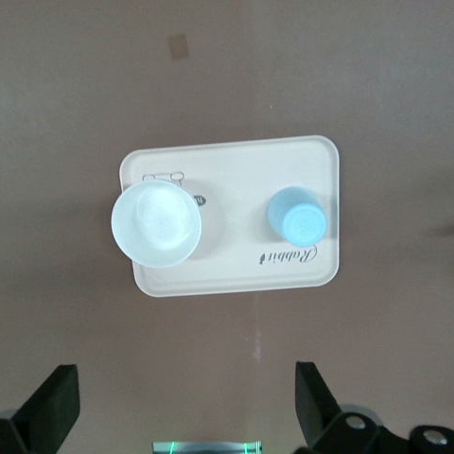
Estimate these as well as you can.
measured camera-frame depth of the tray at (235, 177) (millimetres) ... 519
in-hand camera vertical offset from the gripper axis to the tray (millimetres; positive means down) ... -107
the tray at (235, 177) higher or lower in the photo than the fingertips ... higher
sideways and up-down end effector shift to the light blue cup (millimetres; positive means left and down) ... [-112, -57]
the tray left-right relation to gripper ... right
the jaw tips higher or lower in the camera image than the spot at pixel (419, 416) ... higher
